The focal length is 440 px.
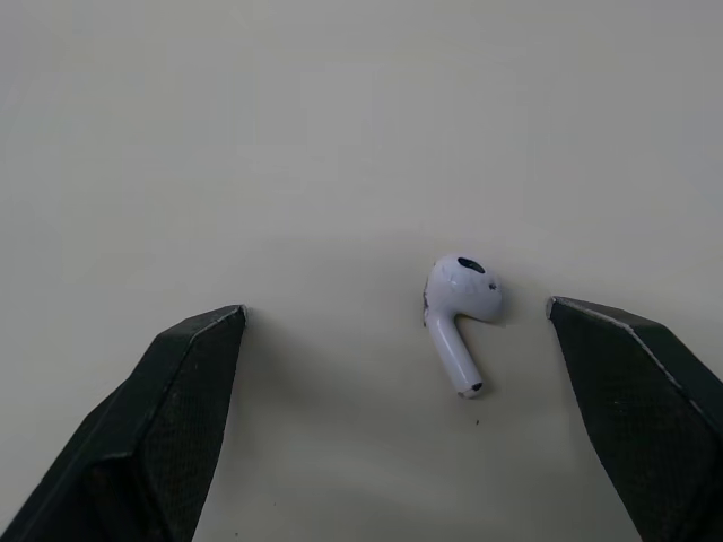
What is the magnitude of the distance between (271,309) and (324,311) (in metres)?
0.01

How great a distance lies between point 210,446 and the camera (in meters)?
0.08

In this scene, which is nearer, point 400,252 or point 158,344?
point 158,344

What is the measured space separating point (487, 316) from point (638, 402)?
0.04 m

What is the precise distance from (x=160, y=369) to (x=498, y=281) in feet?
0.25

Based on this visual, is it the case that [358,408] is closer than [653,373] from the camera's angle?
No

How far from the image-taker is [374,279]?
111 millimetres

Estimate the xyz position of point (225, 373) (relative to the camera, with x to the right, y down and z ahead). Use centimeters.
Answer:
(-2.7, 2.0, 8.6)

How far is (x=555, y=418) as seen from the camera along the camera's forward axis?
3.92 inches

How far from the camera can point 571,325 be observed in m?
0.09

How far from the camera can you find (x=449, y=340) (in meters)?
0.10

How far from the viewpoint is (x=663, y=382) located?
2.55 inches

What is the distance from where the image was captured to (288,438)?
0.329ft

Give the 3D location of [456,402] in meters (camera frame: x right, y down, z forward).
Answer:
(0.022, 0.030, 0.102)

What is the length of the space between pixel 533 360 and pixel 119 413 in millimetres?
86

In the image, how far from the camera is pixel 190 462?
0.07 m

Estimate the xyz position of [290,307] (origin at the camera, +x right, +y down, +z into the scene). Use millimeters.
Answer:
(-18, 9, 111)

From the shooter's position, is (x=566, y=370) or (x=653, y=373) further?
(x=566, y=370)

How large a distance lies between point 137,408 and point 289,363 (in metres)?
0.05

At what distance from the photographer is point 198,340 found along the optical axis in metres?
0.08

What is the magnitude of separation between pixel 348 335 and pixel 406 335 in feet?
0.04
